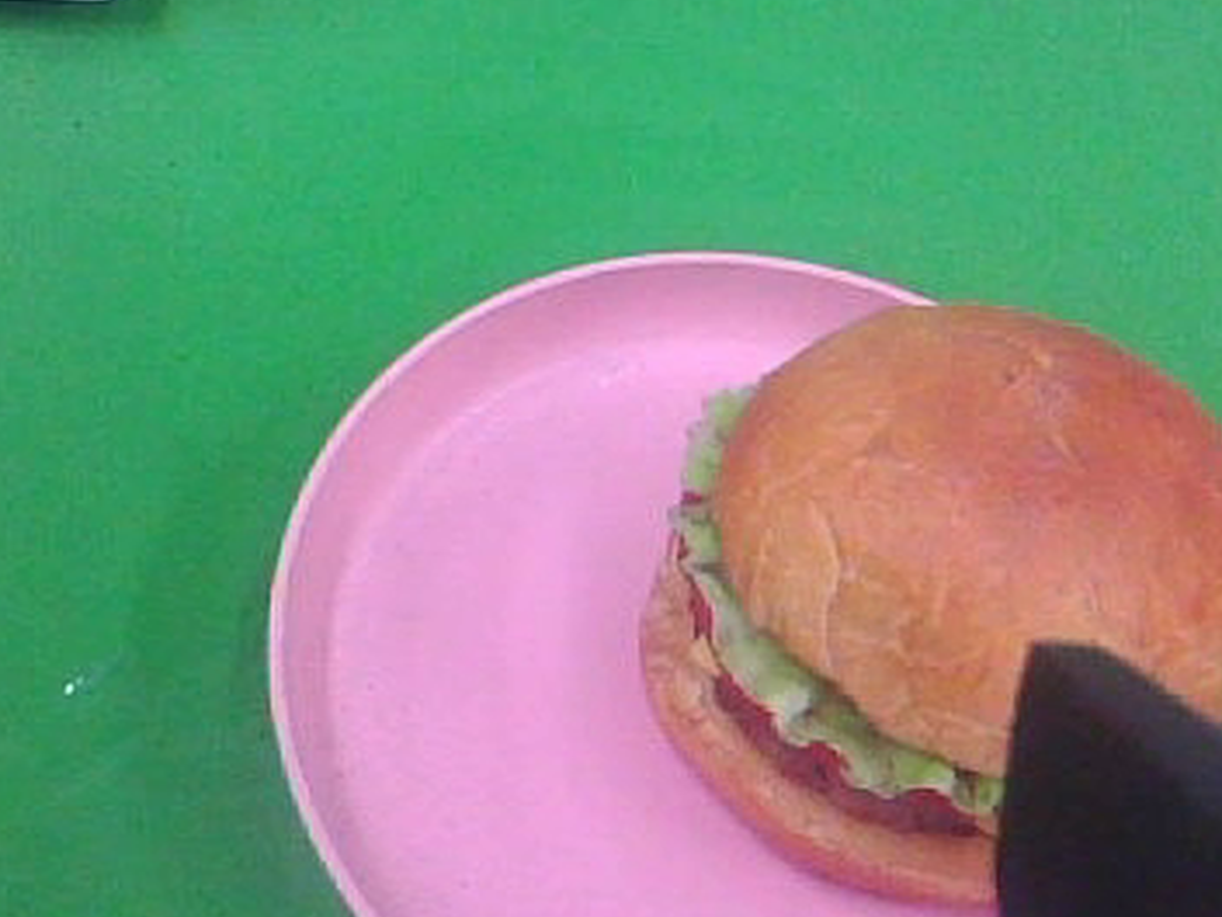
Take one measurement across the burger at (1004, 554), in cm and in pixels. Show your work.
Real span ≈ 12.9 cm
Edges: (684, 757), (1216, 421)
Apparent span = √((1216 − 684)² + (757 − 421)²) = 629 px
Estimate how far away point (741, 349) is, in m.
0.456
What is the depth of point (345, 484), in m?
0.414
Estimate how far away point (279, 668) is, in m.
0.377
